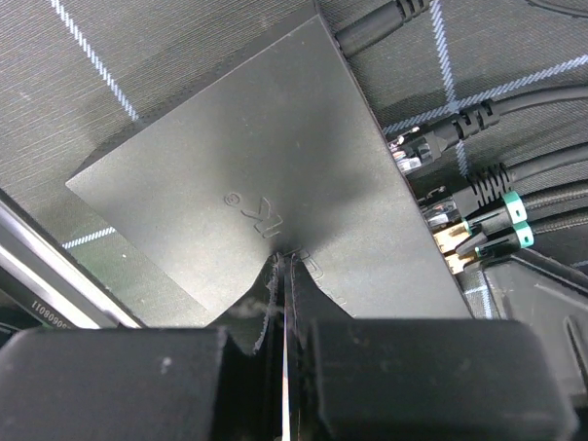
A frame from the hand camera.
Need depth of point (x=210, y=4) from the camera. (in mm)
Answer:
Its depth is about 116mm.
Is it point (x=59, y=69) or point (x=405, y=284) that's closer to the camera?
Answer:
That would be point (x=59, y=69).
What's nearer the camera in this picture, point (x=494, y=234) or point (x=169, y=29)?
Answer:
Point (x=169, y=29) is closer to the camera.
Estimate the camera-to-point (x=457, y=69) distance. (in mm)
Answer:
That's 127mm.
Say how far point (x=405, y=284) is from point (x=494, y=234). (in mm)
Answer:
roughly 40mm
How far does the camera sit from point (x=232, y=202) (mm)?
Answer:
That's 132mm.
